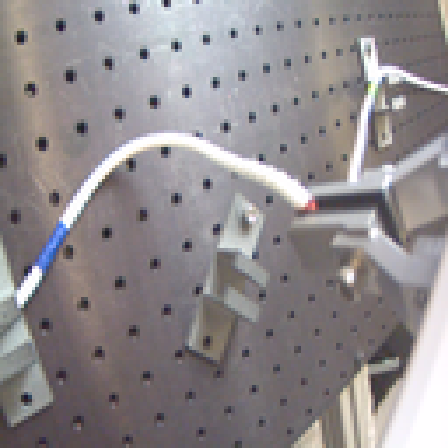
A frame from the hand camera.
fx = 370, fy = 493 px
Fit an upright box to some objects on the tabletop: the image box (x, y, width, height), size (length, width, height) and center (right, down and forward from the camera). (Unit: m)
1. gray metal bracket: [186, 196, 84, 168], [0.087, 0.031, 0.028], [0.008, 0.029, 0.247] m

